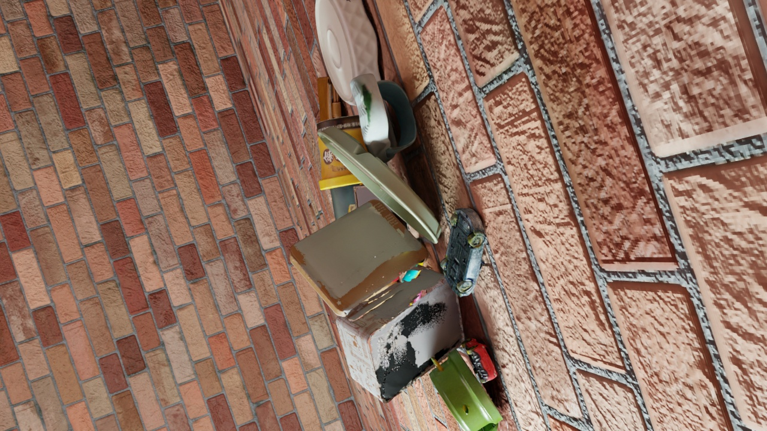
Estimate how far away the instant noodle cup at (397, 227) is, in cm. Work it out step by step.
Endpoints: (349, 205), (403, 272)
Physical span ≈ 15.8 cm
Apparent span = √((403 - 349)² + (272 - 205)²) = 86 px
Focal length ≈ 550 px
Distance = focal length · physical span / apparent span = 550 · 15.8 / 86 = 101.0 cm
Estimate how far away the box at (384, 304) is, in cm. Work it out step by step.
Endpoints: (335, 219), (425, 373)
Physical span ≈ 26.3 cm
Apparent span = √((425 - 335)² + (373 - 219)²) = 178 px
Distance = focal length · physical span / apparent span = 550 · 26.3 / 178 = 81.3 cm
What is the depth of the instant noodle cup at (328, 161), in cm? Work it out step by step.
Endpoints: (342, 116), (343, 186)
Physical span ≈ 12.1 cm
Apparent span = √((343 - 342)² + (186 - 116)²) = 70 px
Distance = focal length · physical span / apparent span = 550 · 12.1 / 70 = 95.1 cm
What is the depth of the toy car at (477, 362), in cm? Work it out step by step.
Endpoints: (466, 340), (493, 379)
Physical span ≈ 6.6 cm
Apparent span = √((493 - 466)² + (379 - 340)²) = 47 px
Distance = focal length · physical span / apparent span = 550 · 6.6 / 47 = 77.2 cm
